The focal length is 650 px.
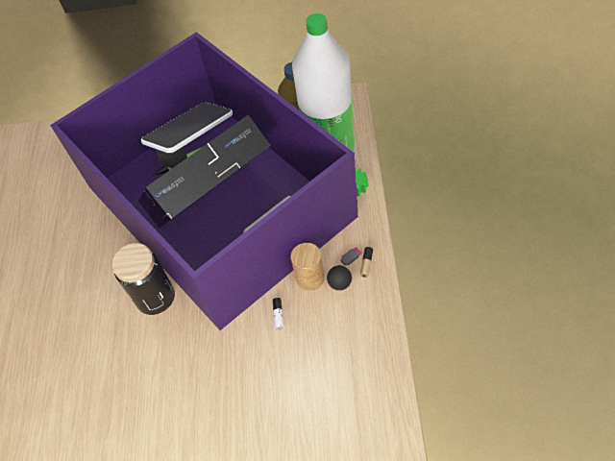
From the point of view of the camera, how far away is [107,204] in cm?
113.7

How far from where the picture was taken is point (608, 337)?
165.0 cm

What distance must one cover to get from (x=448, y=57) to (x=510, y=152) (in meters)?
0.458

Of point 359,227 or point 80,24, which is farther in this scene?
point 80,24

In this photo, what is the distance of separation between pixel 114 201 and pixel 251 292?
0.844 feet

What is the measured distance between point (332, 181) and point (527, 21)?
1.667m

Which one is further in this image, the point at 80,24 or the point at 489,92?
the point at 80,24

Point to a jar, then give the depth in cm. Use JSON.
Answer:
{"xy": [143, 279], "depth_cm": 95.3}

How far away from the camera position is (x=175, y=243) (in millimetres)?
1108

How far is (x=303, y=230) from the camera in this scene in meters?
0.999

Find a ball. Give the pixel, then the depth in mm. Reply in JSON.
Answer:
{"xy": [339, 278], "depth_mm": 1002}

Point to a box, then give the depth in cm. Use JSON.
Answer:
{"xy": [203, 171], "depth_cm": 99.8}

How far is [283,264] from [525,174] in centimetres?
117.4

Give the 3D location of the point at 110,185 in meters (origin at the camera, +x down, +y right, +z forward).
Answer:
(-0.067, -0.296, 0.974)

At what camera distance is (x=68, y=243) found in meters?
1.134

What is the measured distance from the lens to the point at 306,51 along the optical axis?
94.7cm

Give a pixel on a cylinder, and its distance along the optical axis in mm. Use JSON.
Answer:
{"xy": [307, 266], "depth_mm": 979}

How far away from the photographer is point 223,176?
39.64 inches

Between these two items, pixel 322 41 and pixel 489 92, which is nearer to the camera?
pixel 322 41

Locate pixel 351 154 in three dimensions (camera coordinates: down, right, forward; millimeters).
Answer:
(-113, 65, 962)

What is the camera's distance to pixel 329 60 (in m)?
0.947
